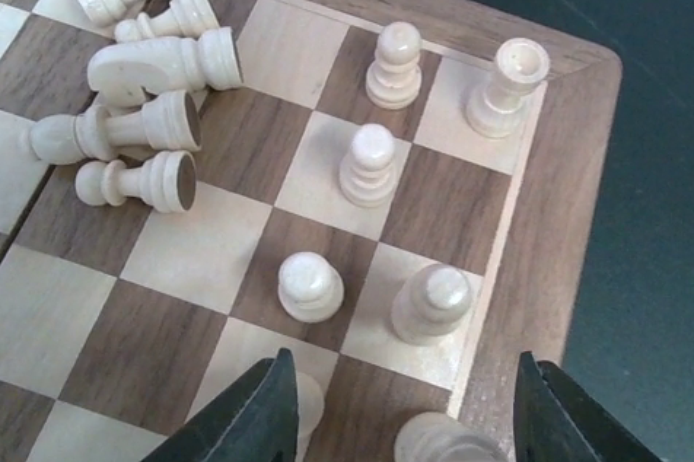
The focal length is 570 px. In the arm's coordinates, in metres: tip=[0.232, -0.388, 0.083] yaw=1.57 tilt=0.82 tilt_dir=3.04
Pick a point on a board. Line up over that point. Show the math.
Board: pixel (92, 324)
Where the gripper would land: (389, 397)
Error right in the image ≈ -0.073 m
Error up in the image ≈ 0.016 m
Image right, in the arm's axes = (cos(yaw), sin(yaw)) = (cos(1.57), sin(1.57)) = (0.001, 1.000)
Image up, in the arm's axes = (-sin(yaw), cos(yaw)) = (-1.000, 0.001)
Move = error right × image right + error up × image up = -0.073 × (0.001, 1.000) + 0.016 × (-1.000, 0.001) = (-0.016, -0.073) m
Goal = tip + move = (0.232, -0.388) + (-0.016, -0.073) = (0.216, -0.461) m
Length of the move = √((-0.016)² + (-0.073)²) = 0.075 m
Lined up to begin with (within 0.02 m)? 0.075 ≥ 0.02, so no
